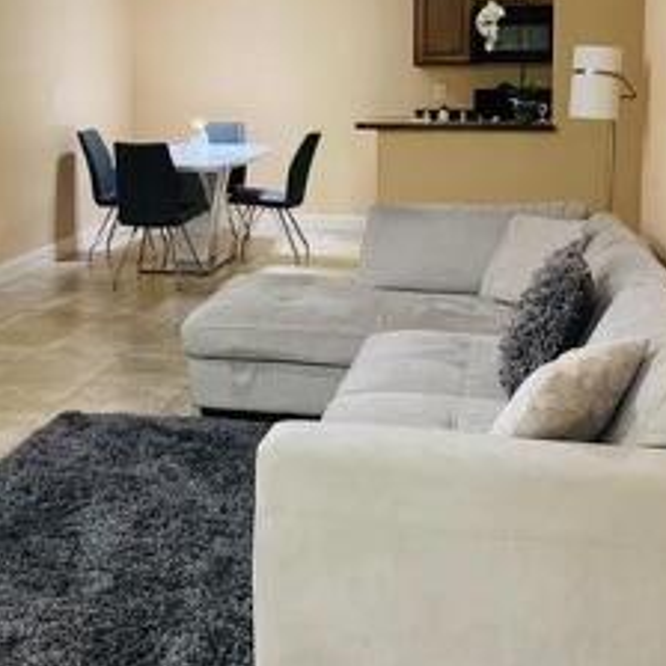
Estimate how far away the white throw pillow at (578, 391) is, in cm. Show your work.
Edges: (490, 432), (646, 344)
Real size ≈ 35.7 cm
Size in pixels = √((646 − 490)² + (432 − 344)²) = 179 px
Focal length ≈ 1130 px
Depth = focal length × real size ÷ size in pixels = 1130 × 35.7 ÷ 179 = 225.4 cm
